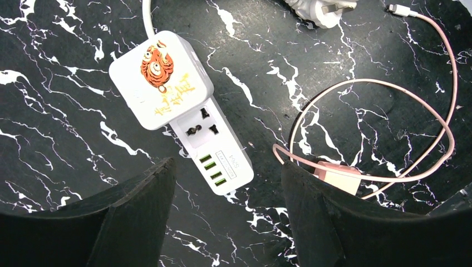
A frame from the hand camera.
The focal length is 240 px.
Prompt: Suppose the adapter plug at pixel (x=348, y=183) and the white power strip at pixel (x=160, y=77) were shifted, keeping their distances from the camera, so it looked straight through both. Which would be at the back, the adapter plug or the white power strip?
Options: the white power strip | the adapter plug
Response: the adapter plug

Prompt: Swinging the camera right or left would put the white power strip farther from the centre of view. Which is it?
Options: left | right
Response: right

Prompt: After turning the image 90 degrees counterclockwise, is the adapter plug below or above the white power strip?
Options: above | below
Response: above

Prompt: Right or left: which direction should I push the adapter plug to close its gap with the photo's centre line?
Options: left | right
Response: left

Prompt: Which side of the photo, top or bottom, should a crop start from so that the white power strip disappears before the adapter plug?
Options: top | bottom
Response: top

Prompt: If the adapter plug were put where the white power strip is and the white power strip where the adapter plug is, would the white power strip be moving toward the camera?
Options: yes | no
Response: no

